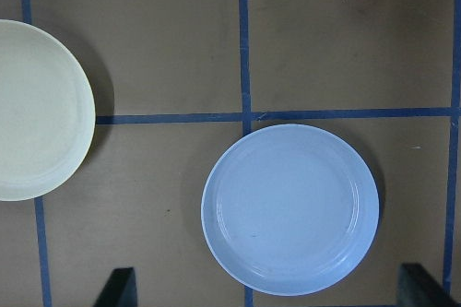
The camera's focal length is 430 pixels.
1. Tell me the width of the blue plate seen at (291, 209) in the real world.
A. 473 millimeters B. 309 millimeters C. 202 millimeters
C. 202 millimeters
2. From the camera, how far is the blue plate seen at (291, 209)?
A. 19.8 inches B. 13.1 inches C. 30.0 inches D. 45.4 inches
A. 19.8 inches
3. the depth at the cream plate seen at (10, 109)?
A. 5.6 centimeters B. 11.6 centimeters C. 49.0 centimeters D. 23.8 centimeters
C. 49.0 centimeters
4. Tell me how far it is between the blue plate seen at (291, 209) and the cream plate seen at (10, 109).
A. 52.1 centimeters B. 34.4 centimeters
B. 34.4 centimeters
